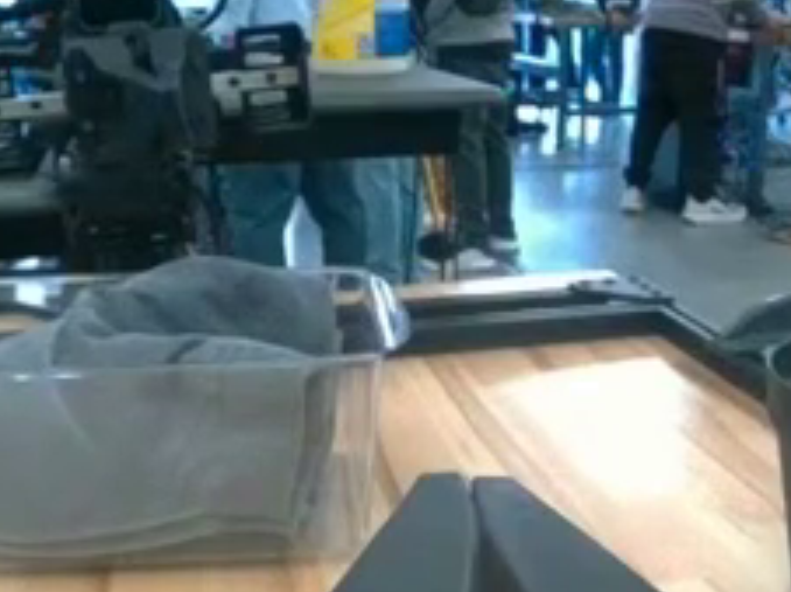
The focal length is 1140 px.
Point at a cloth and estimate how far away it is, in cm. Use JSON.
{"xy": [113, 436], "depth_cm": 48.2}
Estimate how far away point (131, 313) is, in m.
0.535
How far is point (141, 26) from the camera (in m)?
0.596
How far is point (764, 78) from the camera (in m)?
4.438
